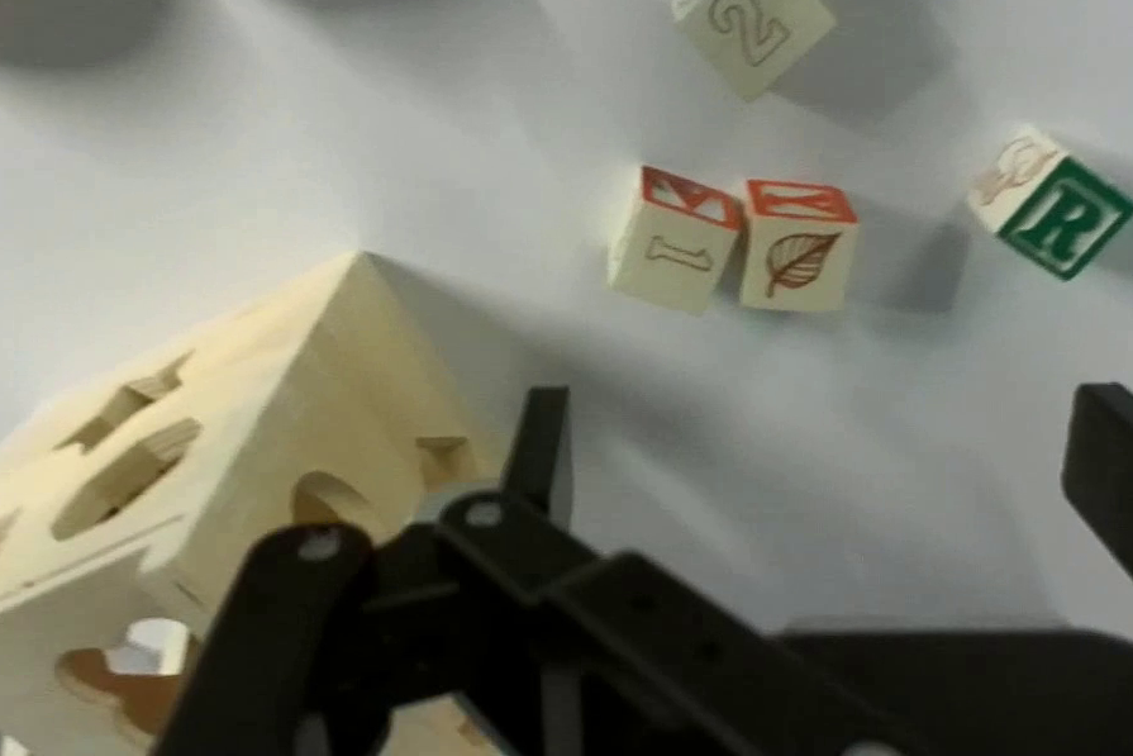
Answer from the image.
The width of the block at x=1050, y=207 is 39 mm.
